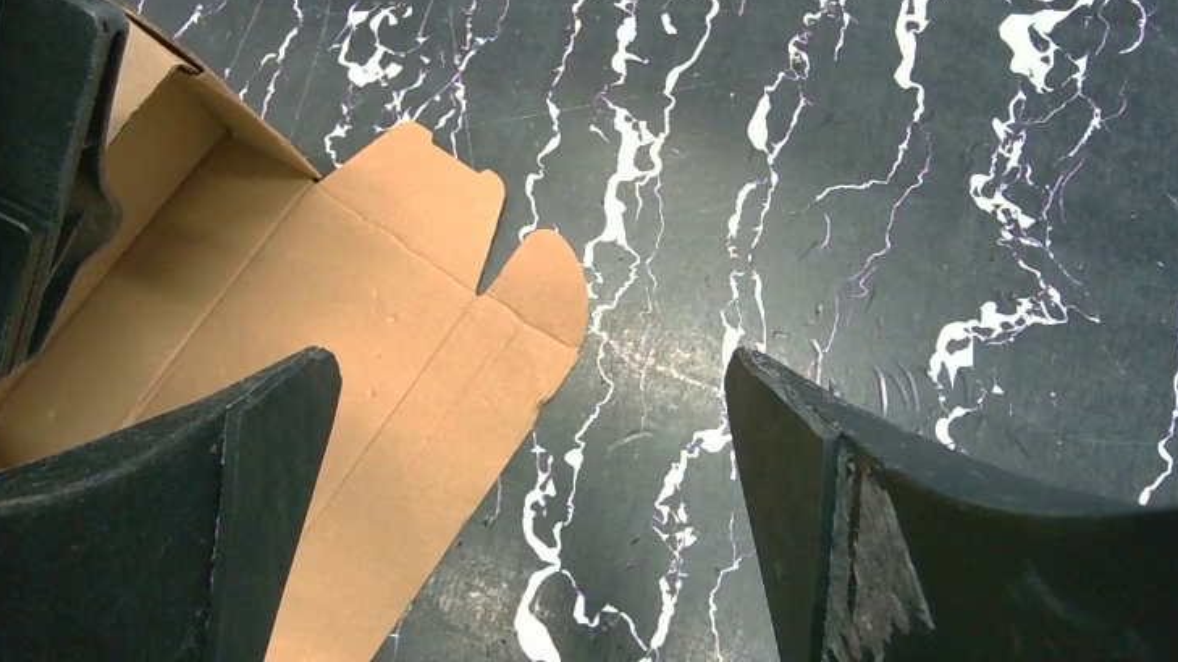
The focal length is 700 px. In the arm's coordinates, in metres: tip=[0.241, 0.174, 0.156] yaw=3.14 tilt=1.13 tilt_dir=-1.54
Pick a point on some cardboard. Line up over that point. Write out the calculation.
Cardboard: pixel (264, 262)
Where the gripper would land: (565, 412)
Error right in the picture ≈ -0.131 m
Error up in the picture ≈ 0.066 m
Picture right, in the arm's axes = (cos(yaw), sin(yaw)) = (cos(3.14), sin(3.14)) = (-1.000, 0.002)
Picture up, in the arm's axes = (-sin(yaw), cos(yaw)) = (-0.002, -1.000)
Move = error right × picture right + error up × picture up = -0.131 × (-1.000, 0.002) + 0.066 × (-0.002, -1.000) = (0.131, -0.066) m
New position = tip + move = (0.241, 0.174) + (0.131, -0.066) = (0.372, 0.108) m
Length of the move = √(0.131² + (-0.066)²) = 0.147 m
Lined up before the move (within 0.02 m)? 0.147 ≥ 0.02, so no
